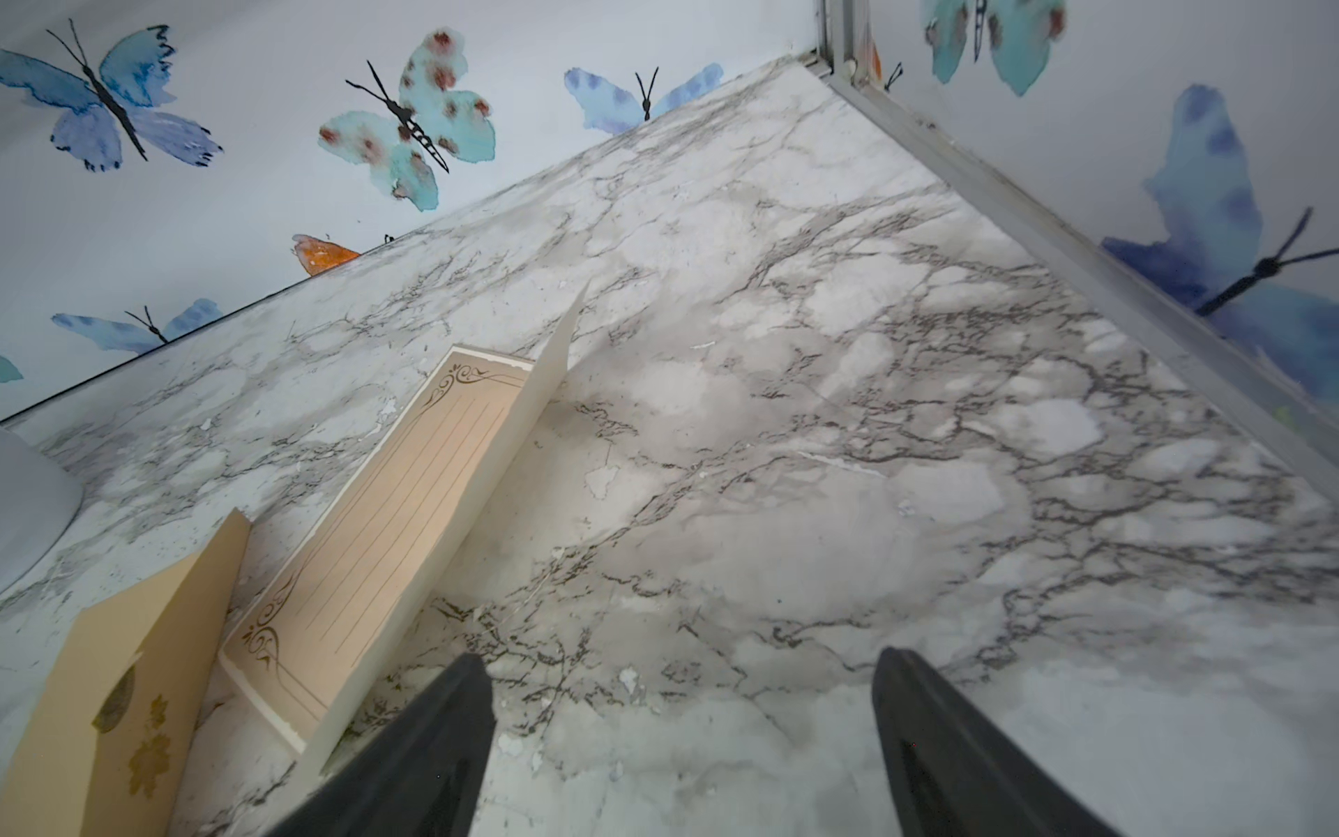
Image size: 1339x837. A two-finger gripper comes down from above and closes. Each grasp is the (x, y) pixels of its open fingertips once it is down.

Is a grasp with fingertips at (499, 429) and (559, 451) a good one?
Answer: Yes

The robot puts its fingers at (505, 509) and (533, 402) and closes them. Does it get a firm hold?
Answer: No

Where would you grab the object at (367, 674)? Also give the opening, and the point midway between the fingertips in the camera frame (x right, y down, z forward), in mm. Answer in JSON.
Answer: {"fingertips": [[471, 465], [516, 515]], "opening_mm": 45, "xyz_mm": [-85, 32, 220]}

